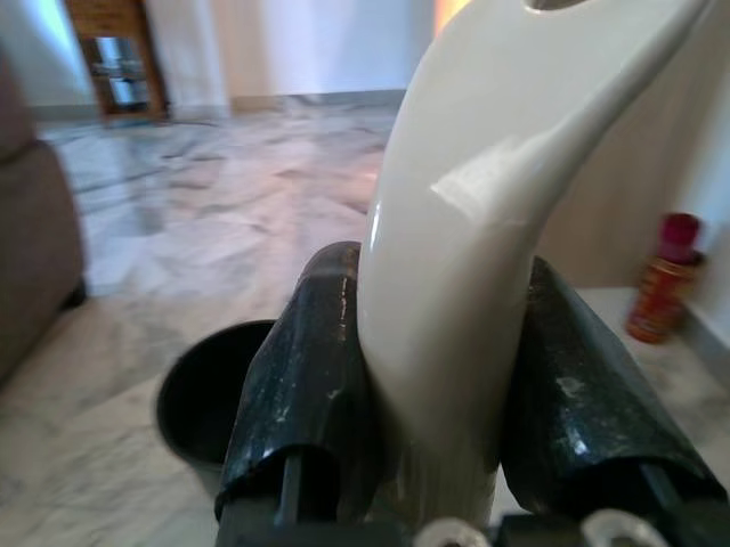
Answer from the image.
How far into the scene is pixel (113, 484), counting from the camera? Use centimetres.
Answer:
about 87.0 centimetres
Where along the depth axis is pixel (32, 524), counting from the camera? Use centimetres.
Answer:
about 82.7 centimetres
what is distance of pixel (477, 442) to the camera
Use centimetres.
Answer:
about 6.2 centimetres
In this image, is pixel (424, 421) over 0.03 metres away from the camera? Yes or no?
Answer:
yes
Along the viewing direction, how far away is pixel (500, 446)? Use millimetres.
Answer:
about 65 millimetres
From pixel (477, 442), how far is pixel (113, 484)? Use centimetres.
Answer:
about 102.1 centimetres
